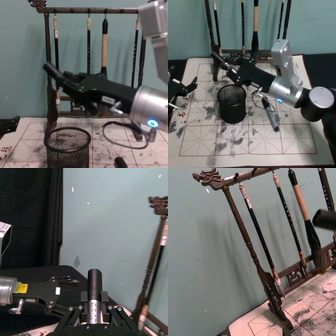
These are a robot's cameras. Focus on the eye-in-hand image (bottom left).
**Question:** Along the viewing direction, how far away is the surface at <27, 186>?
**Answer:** That's 77 cm.

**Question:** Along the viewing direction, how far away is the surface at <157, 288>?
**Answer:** That's 40 cm.

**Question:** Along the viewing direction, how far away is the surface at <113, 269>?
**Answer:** That's 55 cm.

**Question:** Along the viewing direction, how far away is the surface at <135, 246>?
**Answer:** That's 46 cm.

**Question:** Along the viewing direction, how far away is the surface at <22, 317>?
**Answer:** That's 39 cm.

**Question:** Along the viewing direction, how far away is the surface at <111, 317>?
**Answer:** That's 14 cm.

